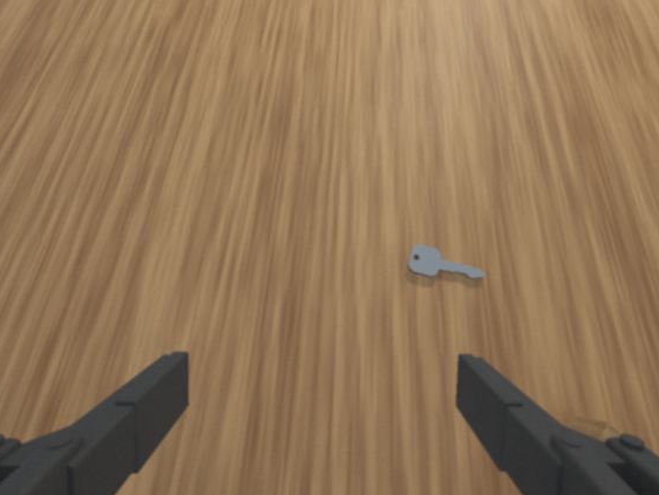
Query: How much further from the camera does the surface at [197, 47] appear to be than the surface at [518, 135]? Measure in centimeters. Reply in plain English.
Result: The additional distance from the camera to the surface at [197, 47], beyond the surface at [518, 135], is 5.1 centimeters.
Query: How far is the key seen at [436, 264] from me, looking through this camera? Measure in centimeters. Reply in plain English.
Result: Seen from the camera, the key seen at [436, 264] lies at a depth of 20.7 centimeters.
Query: How far would I have to move to get from the surface at [144, 229] to the key seen at [436, 264] in a straight line? Measure in centimeters. Reply in plain English.
Result: The 3D distance between the surface at [144, 229] and the key seen at [436, 264] comes to 19.6 centimeters.
Query: Estimate how far from the lens the surface at [99, 286] is. Measure in centimeters. Reply in plain English.
Result: Looking through the camera, the surface at [99, 286] is about 21.8 centimeters away.
Query: Give me the depth of the surface at [199, 341]. Measure in centimeters. Reply in plain English.
Result: The distance between the camera and the surface at [199, 341] comes out to 20.2 centimeters.
Query: What depth does the camera see the surface at [33, 92] at? Measure in centimeters. Reply in plain English.
Result: Relative to the camera, the surface at [33, 92] sits at a depth of 28.4 centimeters.
